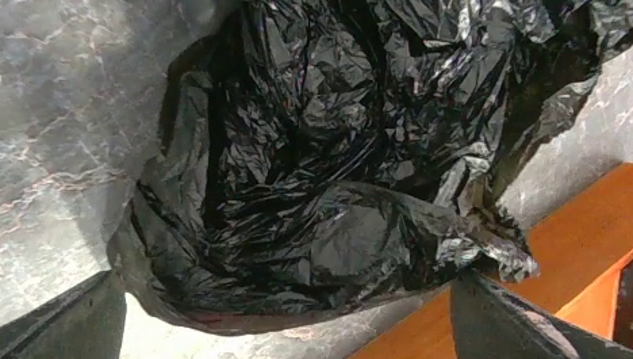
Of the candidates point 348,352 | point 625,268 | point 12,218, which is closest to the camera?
point 12,218

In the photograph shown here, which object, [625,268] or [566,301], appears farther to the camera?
[625,268]

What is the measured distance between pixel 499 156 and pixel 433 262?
34 mm

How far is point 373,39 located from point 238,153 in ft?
0.142

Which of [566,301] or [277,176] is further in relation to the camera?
[566,301]

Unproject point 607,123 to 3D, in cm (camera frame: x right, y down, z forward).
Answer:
(16.4, -3.1, 33.7)

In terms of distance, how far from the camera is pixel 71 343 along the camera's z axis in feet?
0.355

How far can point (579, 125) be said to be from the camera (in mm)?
319

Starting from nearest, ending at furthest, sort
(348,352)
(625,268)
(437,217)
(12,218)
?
(437,217)
(12,218)
(348,352)
(625,268)

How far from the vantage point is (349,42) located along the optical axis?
139 millimetres

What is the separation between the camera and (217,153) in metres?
0.148

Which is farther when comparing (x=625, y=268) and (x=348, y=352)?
(x=625, y=268)

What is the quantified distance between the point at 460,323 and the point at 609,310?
0.678ft

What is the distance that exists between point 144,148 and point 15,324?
81 mm

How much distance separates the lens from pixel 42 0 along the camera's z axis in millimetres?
146

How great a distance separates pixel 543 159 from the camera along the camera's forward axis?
308mm

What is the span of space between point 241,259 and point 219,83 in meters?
0.048

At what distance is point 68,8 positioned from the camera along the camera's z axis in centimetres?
15.0

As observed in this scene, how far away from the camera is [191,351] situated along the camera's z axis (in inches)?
8.15

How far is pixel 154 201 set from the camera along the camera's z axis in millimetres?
151

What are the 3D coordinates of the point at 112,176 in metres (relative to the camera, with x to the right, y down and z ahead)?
(-0.060, -0.001, 0.170)

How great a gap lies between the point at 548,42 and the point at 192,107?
0.287 ft

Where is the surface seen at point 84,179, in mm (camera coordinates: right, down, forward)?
(-67, 0, 165)
